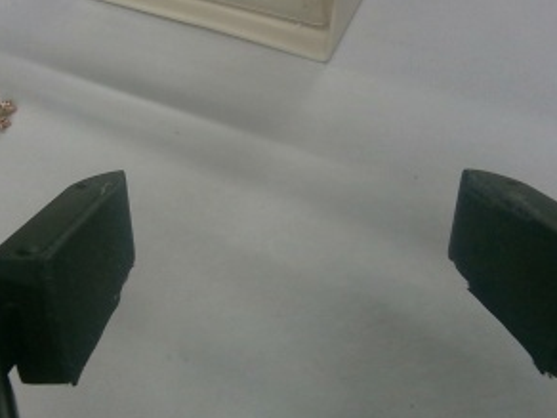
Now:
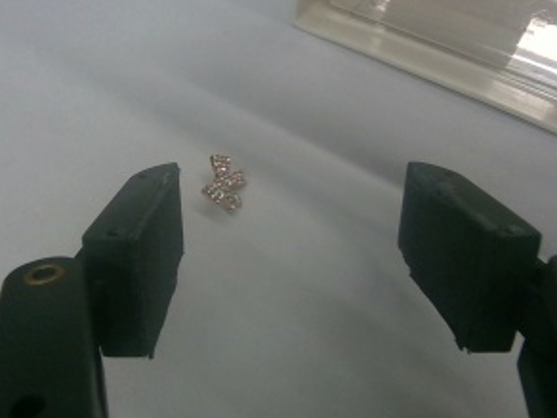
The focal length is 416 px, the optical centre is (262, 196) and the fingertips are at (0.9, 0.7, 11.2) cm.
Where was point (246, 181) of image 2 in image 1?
[17, 107]
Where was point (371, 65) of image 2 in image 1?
[135, 16]
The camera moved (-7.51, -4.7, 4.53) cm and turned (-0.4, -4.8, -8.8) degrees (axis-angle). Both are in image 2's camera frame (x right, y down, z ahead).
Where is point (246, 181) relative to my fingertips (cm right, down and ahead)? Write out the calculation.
Match in image 1: (17, 107)
Lens distortion: small
Corrected for the turn = (17, 107) rotated by (0.4, 4.8, 8.8) degrees = (77, 75)
Parallax in x = 77 - 246 = -169 px
Pixels from centre = 77 - 262 = -185 px
Depth = (focal length * move right - pixels from centre * move ahead) / parallax = (416 * (-7.51) - (-185) * 4.53) / (-169) = (-3124.16 - (-838.05)) / (-169) = -2286.11 / (-169) = 13.5 cm
Right of the camera = (x - centre x) * depth / focal length = (246 - 262) * 13.5 / 416 = -0.5 cm
Down from the camera = (y - centre y) * depth / focal length = (181 - 196) * 13.5 / 416 = -0.5 cm
Offset = (right, down, depth) - fingertips = (-0.5, -0.5, 13.5) - (0.9, 0.7, 11.2) = (-1.4, -1.2, 2.3) cm
Between the fingers? no
